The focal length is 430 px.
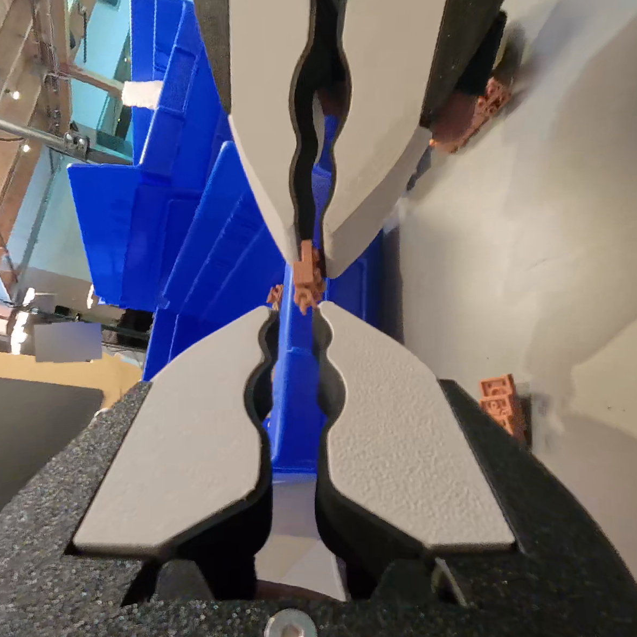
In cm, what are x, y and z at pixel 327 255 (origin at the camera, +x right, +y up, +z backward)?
(0.2, 2.0, -14.8)

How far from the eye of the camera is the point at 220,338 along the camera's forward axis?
108 millimetres

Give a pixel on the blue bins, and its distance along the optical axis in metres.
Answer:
(170, 216), 0.383 metres

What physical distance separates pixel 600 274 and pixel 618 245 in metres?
0.012

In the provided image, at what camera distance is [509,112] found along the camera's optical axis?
0.248 m

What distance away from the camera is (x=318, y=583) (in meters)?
0.282

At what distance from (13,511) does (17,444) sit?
1.834ft

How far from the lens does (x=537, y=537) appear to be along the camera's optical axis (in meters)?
0.064

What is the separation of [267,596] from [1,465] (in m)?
0.415

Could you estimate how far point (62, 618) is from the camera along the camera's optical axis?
0.051 meters

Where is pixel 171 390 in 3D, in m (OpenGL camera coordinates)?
(-0.032, -0.016, -0.090)

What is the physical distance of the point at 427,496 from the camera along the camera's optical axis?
70mm

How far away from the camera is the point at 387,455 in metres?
0.077

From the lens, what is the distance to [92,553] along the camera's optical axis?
5.9 centimetres
